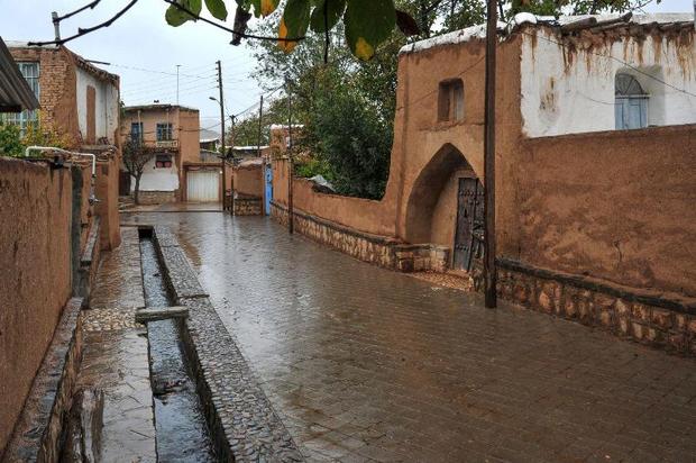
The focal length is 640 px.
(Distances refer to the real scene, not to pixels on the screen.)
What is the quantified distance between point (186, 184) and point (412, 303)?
36.2 metres

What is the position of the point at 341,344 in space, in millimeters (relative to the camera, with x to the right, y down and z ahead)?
(-77, 1416, 7980)

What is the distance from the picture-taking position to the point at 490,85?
31.7 feet

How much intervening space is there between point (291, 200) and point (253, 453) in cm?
1866

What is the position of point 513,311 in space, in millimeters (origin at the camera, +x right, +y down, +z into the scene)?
(2540, 1231, 9758)

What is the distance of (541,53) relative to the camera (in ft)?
34.5

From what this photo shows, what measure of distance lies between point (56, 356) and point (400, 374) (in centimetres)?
334

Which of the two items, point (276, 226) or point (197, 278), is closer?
point (197, 278)

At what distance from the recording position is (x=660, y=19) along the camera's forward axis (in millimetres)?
11461

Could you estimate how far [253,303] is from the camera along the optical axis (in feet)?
34.8

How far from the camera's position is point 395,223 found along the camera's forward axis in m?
14.4

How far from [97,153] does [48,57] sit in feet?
11.9

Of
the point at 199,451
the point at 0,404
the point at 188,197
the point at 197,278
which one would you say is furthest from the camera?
the point at 188,197

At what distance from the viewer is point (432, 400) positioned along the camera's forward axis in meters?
5.93

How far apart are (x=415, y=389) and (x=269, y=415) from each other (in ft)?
5.23

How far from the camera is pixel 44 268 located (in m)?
5.81

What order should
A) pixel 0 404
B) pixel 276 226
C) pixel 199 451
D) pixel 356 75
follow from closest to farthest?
pixel 0 404 → pixel 199 451 → pixel 356 75 → pixel 276 226

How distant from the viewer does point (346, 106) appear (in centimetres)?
1719

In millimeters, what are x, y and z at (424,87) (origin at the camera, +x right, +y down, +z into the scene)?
(1606, -3012, 13281)

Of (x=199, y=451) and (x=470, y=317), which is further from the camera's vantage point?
(x=470, y=317)

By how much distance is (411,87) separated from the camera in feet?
45.3

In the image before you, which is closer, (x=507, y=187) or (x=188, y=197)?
(x=507, y=187)

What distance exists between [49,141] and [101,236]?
4.24 m
